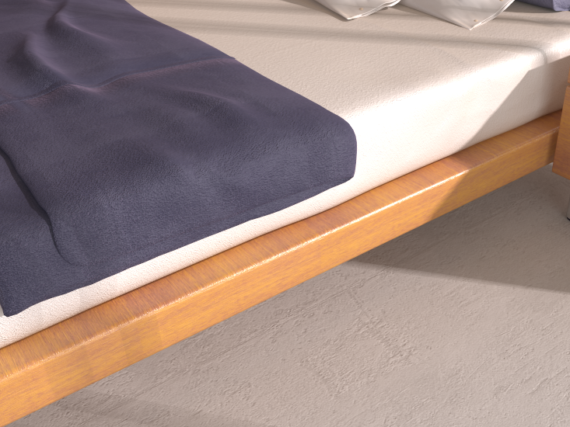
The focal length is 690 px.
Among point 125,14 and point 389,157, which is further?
point 125,14

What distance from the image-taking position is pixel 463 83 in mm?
1912

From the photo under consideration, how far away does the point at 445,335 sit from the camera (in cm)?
185

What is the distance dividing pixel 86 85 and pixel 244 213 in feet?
2.01

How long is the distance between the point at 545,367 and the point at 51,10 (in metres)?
2.04

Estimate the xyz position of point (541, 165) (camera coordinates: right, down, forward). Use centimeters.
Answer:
(83, -16, 220)

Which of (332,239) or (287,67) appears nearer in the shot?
(332,239)

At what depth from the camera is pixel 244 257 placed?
1685 mm

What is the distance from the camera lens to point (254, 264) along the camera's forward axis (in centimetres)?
166

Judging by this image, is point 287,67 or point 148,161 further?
point 287,67

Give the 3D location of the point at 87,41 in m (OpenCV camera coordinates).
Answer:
(-0.61, -0.53, 2.14)

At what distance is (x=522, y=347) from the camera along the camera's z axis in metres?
1.80

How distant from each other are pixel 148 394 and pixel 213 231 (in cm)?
47

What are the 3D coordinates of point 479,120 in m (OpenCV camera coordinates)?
(0.58, -0.28, 2.01)

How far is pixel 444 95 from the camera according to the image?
188 cm

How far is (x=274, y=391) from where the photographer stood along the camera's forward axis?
1.73 m

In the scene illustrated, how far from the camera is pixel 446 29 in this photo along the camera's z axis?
87.8 inches

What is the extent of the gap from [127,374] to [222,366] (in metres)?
0.24

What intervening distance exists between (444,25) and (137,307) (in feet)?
4.59

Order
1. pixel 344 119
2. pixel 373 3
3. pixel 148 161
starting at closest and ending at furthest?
pixel 148 161 < pixel 344 119 < pixel 373 3

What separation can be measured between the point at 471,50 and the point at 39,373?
1.48 metres

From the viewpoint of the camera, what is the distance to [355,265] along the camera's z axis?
2.13 metres

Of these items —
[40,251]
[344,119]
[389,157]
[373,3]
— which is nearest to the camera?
[40,251]
